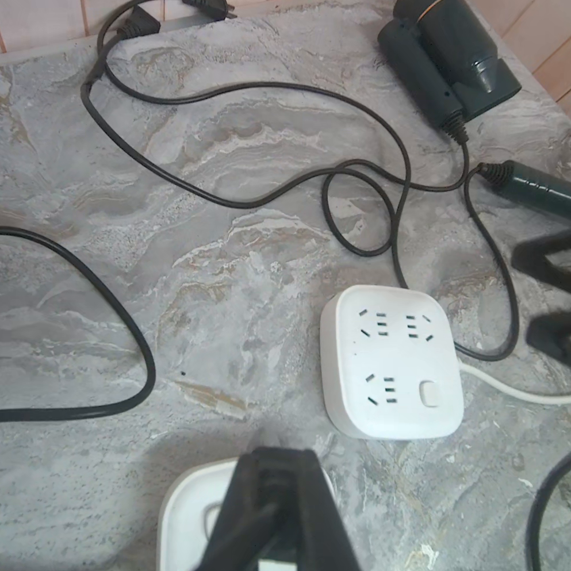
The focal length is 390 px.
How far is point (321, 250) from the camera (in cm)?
31.5
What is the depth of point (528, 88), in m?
0.520
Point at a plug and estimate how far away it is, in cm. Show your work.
Location: (213, 4)
Opposite edges: (188, 4), (234, 7)
Span in pixels = sqrt((234 - 188)^2 + (7 - 4)^2) = 46 px
Physical span: about 4.5 cm
Distance = focal length * physical span / span in pixels = 390 * 4.5 / 46 = 38.2 cm
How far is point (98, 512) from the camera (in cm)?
20.6
